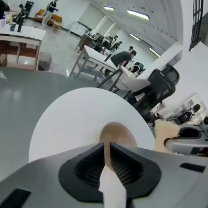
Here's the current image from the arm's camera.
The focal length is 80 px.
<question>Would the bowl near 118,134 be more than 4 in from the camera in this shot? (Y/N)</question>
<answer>Y</answer>
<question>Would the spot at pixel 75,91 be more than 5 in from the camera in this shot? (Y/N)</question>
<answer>Y</answer>
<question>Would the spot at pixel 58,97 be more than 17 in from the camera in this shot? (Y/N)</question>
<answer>Y</answer>
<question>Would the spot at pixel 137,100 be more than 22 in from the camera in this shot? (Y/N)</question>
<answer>Y</answer>
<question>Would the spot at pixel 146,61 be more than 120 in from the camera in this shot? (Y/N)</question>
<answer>Y</answer>
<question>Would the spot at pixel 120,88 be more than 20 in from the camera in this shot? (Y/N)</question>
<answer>Y</answer>
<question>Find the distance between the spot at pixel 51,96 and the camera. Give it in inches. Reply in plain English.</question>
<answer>It's roughly 34.1 in from the lens.</answer>
